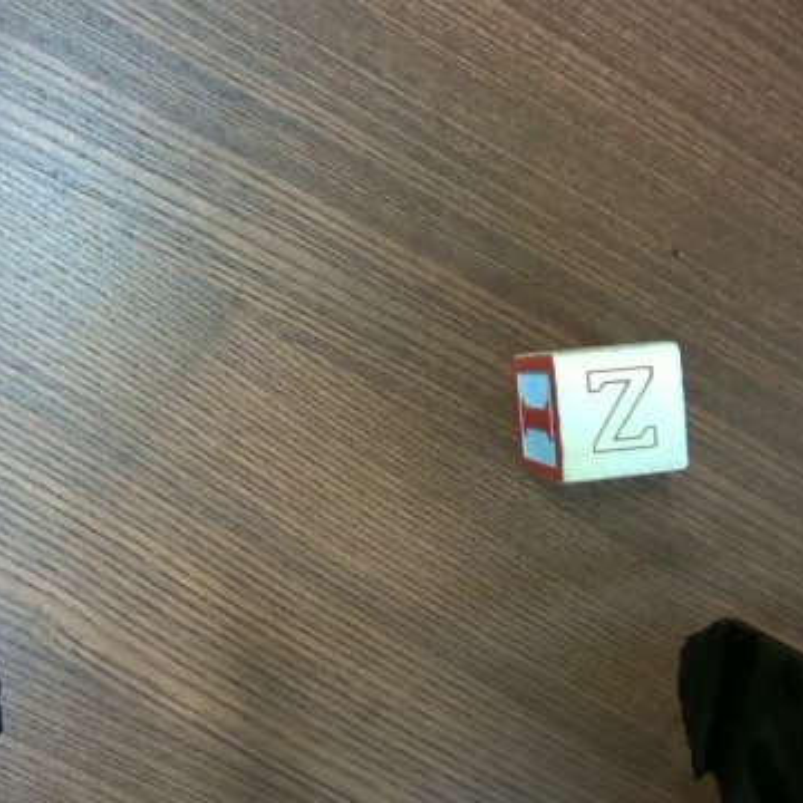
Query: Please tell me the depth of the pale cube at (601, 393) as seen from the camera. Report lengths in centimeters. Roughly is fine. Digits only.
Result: 16
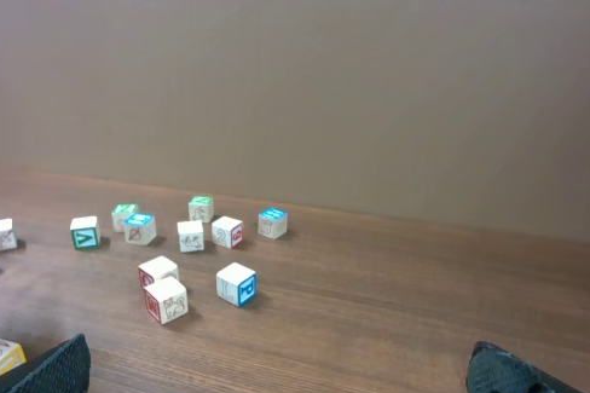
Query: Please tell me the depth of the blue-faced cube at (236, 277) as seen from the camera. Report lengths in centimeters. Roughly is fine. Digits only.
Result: 40
